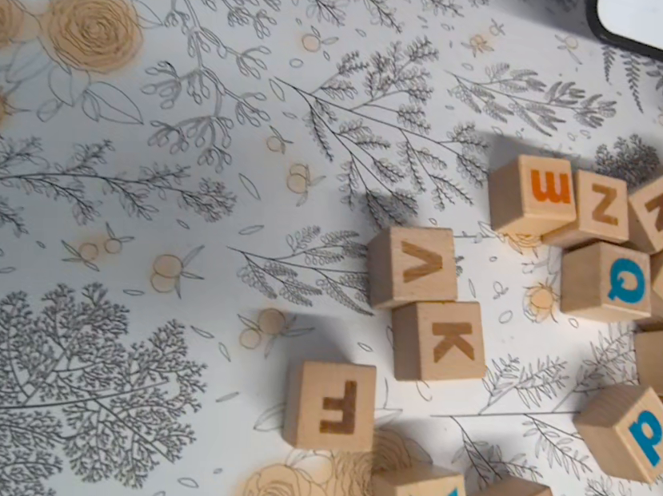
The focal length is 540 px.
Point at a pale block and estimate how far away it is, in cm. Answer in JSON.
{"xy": [409, 255], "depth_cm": 22.6}
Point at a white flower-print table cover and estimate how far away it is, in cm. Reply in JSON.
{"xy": [36, 62], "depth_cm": 22.5}
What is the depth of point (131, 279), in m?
0.22
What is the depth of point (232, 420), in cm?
21.7
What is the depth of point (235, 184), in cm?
24.0
